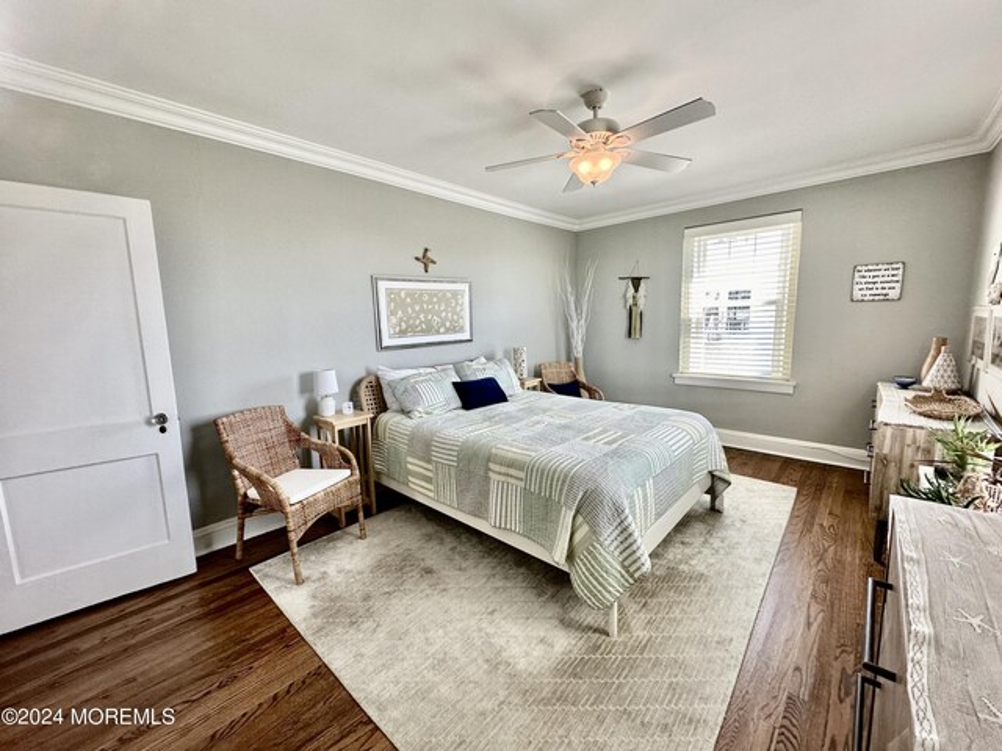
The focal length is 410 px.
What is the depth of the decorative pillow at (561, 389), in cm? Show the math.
Opposite edges: (549, 390), (580, 386)
Actual span ≈ 36.2 cm
Span in the image = √((580 − 549)² + (390 − 386)²) = 31 px
Depth = focal length × actual span / span in the image = 410 × 36.2 / 31 = 478.8 cm
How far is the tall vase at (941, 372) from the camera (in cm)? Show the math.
Opposite edges: (945, 345), (945, 393)
Actual span ≈ 33.1 cm
Span in the image = 393 − 345 = 48 px
Depth = focal length × actual span / span in the image = 410 × 33.1 / 48 = 282.7 cm
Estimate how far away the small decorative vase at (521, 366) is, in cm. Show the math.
Opposite edges: (519, 346), (522, 382)
Actual span ≈ 40.7 cm
Span in the image = √((522 − 519)² + (382 − 346)²) = 36 px
Depth = focal length × actual span / span in the image = 410 × 40.7 / 36 = 463.5 cm
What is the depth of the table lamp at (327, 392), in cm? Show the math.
Opposite edges: (325, 369), (328, 416)
Actual span ≈ 34.5 cm
Span in the image = √((328 − 325)² + (416 − 369)²) = 47 px
Depth = focal length × actual span / span in the image = 410 × 34.5 / 47 = 301.0 cm
